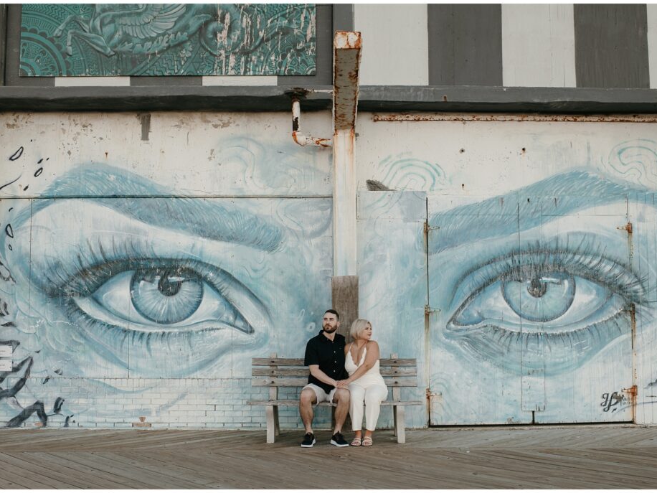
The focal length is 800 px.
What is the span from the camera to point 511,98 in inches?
328

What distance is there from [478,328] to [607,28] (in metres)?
3.52

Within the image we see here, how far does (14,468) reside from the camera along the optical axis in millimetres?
6329

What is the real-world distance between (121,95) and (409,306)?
368 centimetres

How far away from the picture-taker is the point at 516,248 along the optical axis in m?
8.48

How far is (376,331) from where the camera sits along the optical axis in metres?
8.35

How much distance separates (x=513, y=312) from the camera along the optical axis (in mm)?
8449

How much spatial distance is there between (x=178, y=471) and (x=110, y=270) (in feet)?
9.71

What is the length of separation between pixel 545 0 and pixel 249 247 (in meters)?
4.13

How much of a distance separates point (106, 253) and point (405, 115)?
3.48 meters

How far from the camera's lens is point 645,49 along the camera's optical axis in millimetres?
8570

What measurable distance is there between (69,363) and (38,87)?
113 inches

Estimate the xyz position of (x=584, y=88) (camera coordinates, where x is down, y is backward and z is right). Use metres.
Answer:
(-1.65, -8.36, 2.68)

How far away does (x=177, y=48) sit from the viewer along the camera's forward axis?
28.1 ft

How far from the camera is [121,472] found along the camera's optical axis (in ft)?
20.2

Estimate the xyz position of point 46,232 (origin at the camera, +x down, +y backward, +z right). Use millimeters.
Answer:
(-150, -8471, -2959)

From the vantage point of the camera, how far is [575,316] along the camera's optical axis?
844cm

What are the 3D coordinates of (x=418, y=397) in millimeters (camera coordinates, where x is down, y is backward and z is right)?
(1564, -8312, 935)
